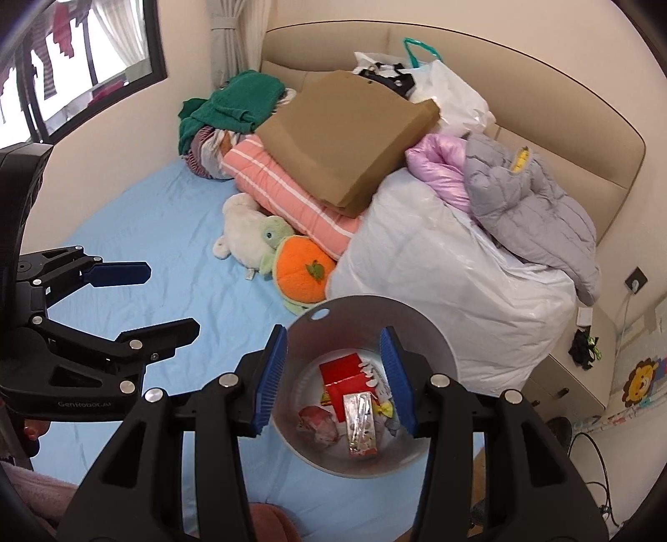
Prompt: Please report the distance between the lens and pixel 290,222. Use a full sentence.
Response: The range from the camera to pixel 290,222 is 62.6 centimetres.

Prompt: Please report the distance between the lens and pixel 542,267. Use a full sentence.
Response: The range from the camera to pixel 542,267 is 31.7 centimetres.

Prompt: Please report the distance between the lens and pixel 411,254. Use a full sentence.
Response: The range from the camera to pixel 411,254 is 39.3 centimetres.

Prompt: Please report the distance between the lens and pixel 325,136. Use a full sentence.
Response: The range from the camera to pixel 325,136 is 51.7 centimetres.

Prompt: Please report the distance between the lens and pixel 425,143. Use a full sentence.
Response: The range from the camera to pixel 425,143 is 45.2 centimetres.

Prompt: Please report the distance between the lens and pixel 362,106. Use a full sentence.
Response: The range from the camera to pixel 362,106 is 49.8 centimetres.

